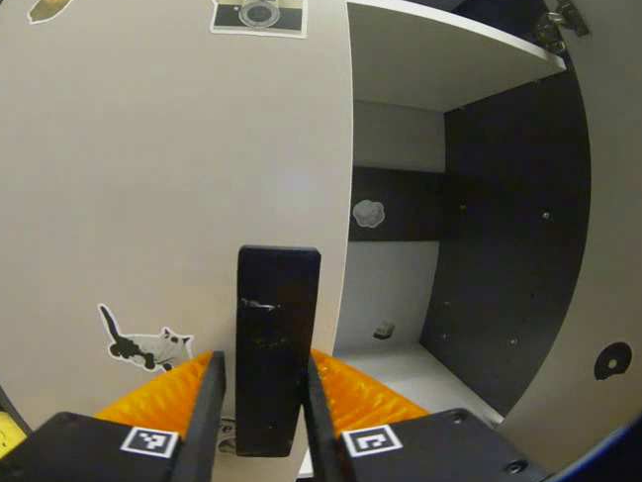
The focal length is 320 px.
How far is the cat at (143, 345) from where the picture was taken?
Roughly 0.148 m.
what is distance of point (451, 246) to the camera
Approximately 0.467 m.
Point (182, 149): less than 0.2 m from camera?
yes
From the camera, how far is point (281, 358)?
I'd estimate 0.125 m.
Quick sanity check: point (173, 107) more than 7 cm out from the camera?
yes
